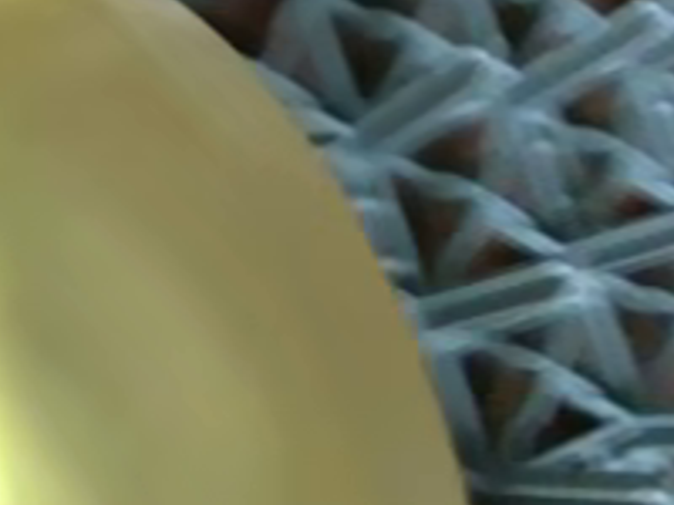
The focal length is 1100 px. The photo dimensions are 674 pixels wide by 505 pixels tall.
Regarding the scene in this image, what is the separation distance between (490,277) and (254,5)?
10.9 centimetres

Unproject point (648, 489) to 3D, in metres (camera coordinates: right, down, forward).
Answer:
(0.091, 0.069, 0.342)

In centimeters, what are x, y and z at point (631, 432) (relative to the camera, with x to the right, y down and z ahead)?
(8.7, 5.3, 34.2)

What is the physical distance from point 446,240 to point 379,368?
8.03 inches

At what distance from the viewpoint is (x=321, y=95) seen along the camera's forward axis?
0.33 meters

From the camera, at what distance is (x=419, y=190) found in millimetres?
335

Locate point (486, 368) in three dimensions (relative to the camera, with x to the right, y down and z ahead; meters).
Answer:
(0.044, 0.034, 0.337)

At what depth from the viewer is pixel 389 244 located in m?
0.33

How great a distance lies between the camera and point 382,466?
0.431 ft

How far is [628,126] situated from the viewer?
1.191ft

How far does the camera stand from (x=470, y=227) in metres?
0.34

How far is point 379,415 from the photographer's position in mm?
133

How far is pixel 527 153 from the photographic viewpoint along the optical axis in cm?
34.8

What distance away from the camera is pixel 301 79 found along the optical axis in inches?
12.76
